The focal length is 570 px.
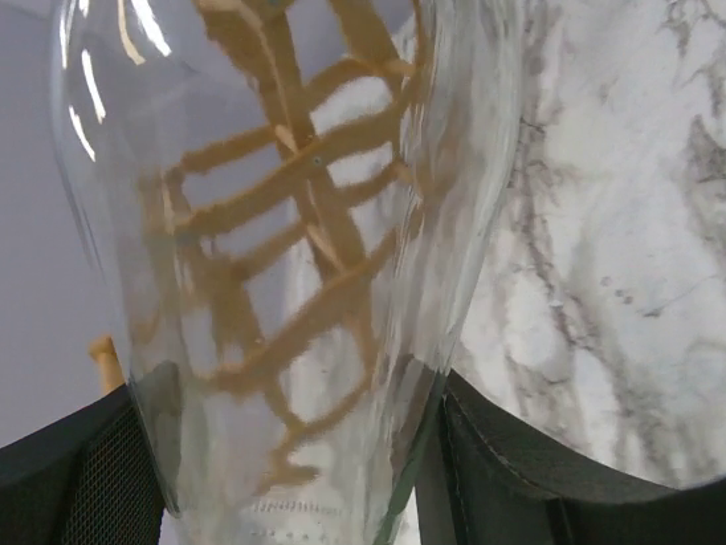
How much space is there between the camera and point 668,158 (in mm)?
340

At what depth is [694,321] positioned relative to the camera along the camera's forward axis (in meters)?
0.310

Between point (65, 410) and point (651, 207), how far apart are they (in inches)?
22.15

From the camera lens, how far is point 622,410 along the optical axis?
0.332m

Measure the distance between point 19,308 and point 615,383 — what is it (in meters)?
0.563

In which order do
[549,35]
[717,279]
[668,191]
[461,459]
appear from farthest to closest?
[549,35] > [668,191] > [717,279] > [461,459]

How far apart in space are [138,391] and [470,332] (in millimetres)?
356

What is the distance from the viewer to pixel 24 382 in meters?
0.561

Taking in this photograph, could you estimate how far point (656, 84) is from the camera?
35.4 cm

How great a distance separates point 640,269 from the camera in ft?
1.117

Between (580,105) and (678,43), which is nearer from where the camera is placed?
(678,43)

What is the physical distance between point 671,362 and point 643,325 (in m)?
0.026

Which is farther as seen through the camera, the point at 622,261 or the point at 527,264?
the point at 527,264

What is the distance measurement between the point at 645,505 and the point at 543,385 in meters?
0.355

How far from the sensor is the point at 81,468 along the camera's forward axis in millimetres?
78

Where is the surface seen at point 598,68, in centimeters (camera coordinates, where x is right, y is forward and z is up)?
(15.4, 39.1, 13.4)

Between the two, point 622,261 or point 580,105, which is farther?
point 580,105

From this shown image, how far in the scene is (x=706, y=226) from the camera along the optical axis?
1.033ft

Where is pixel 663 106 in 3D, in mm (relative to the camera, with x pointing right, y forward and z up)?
(174, 348, 96)

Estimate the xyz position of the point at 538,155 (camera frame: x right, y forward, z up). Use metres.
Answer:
(0.124, 0.420, 0.083)

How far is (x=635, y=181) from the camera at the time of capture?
13.93 inches

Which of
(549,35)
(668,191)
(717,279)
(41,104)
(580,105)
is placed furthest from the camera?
(41,104)

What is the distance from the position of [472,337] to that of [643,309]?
0.439 feet
